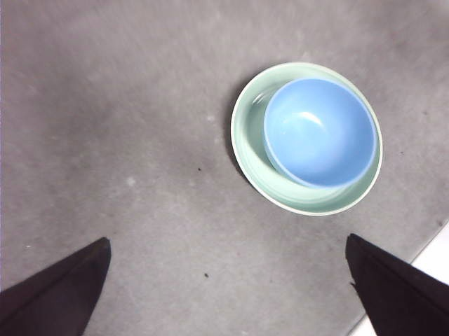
gap fingertips the blue bowl located at (320, 132) ... 33.5 centimetres
the green plate located at (249, 134) left-right relation to gripper ... right
